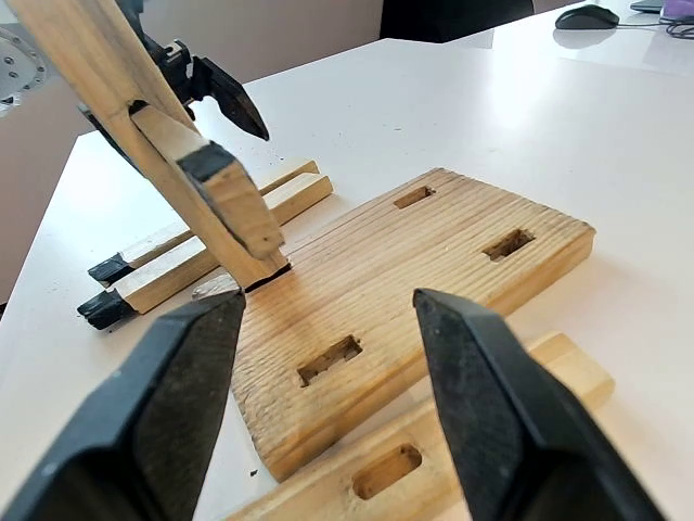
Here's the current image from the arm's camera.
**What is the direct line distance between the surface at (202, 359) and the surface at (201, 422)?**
About 14 millimetres

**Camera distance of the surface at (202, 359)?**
About 75 millimetres

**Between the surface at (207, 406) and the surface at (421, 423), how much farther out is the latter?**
About 57 millimetres

